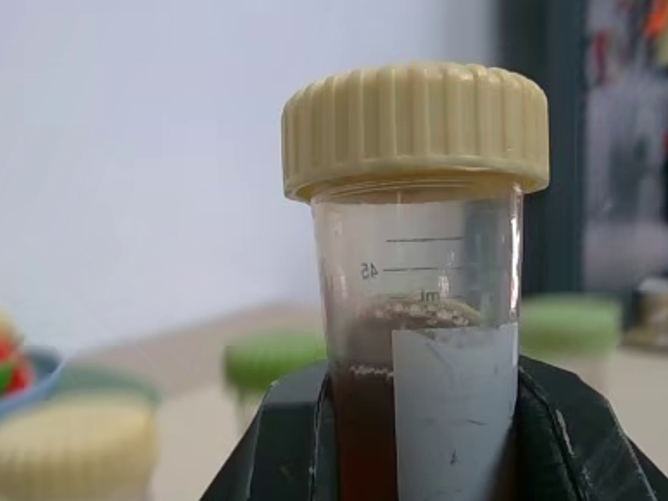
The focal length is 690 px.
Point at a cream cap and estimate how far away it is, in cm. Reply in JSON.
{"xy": [368, 123], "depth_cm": 7.3}
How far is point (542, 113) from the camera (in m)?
0.081
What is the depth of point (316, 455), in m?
0.071
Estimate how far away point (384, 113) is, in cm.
7.2
